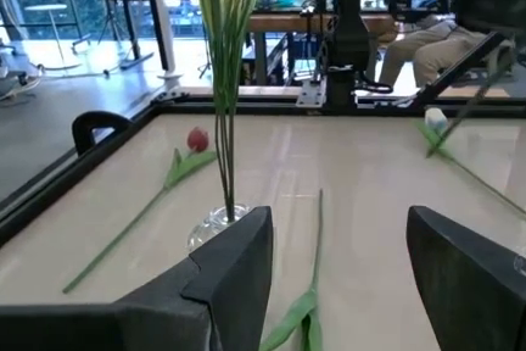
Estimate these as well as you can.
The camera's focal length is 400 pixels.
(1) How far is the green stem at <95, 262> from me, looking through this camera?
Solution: 41.0 centimetres
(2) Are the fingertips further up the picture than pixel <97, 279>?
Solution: yes
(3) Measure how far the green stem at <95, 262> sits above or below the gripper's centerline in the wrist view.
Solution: 18.8 centimetres down
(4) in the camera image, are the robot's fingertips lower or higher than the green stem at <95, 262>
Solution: higher
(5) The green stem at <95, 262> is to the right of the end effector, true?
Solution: no
